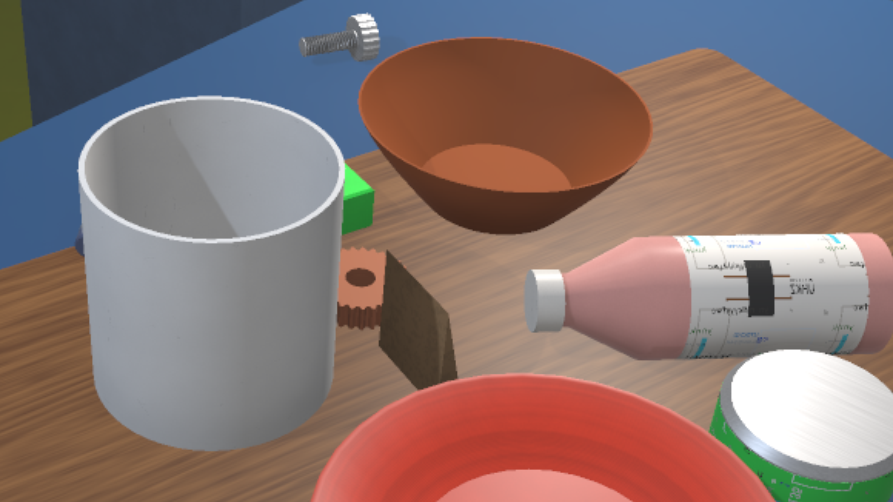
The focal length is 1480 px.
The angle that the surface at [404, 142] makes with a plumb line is 38 deg.
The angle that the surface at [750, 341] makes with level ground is 82 deg.
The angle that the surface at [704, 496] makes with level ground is 27 deg.
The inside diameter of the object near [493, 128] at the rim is 6.2 in.
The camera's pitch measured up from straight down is 54 deg.
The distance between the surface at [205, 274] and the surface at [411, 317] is 4.8 in.
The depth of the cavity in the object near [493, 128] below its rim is 2.0 in.
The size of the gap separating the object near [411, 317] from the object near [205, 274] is 1.0 in.
